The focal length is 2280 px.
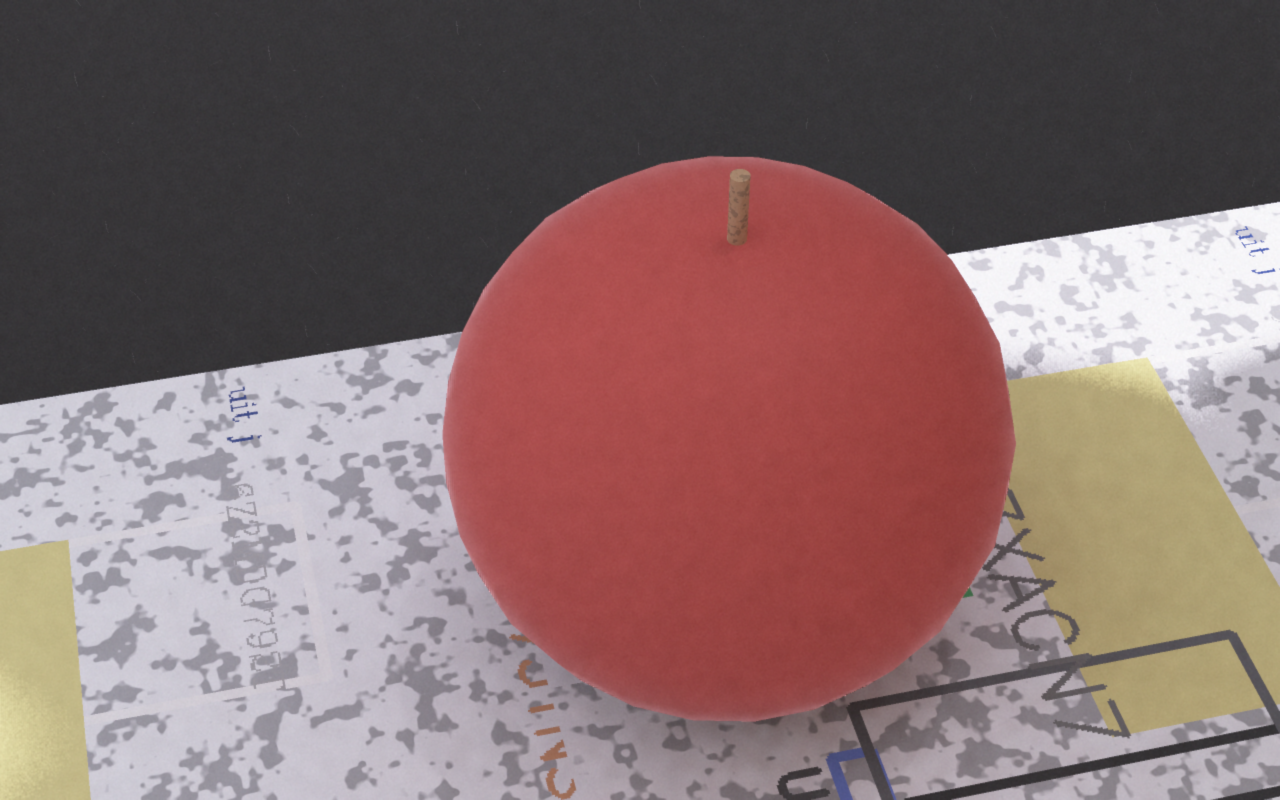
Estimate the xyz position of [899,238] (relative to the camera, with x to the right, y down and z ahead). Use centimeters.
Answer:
(3.3, -2.1, 29.2)

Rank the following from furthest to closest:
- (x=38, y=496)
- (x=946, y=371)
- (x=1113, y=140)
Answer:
(x=1113, y=140) → (x=38, y=496) → (x=946, y=371)

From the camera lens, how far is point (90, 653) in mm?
326

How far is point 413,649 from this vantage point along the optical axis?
1.074 feet

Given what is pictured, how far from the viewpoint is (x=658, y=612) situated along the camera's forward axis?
278 mm

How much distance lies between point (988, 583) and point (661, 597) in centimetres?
7.7

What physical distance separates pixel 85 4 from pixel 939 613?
0.49m

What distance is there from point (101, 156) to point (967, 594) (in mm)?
488

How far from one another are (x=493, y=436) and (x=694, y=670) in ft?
0.13

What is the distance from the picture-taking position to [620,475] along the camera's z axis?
27.3 centimetres

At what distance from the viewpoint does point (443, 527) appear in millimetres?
344

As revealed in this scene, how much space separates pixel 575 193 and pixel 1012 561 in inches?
19.29

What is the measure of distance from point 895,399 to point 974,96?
1.864 feet

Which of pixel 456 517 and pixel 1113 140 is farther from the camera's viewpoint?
pixel 1113 140

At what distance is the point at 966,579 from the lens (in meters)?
0.29

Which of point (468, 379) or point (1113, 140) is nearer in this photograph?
point (468, 379)

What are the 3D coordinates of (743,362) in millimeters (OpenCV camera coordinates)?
(12, -4, 273)

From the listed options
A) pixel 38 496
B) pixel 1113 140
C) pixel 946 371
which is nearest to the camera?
pixel 946 371

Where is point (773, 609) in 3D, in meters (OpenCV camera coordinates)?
(0.016, 0.025, 0.276)

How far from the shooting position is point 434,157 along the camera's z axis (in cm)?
78.7

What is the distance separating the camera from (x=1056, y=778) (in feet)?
1.02

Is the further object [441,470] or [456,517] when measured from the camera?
[441,470]

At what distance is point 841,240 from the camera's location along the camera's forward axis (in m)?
0.29
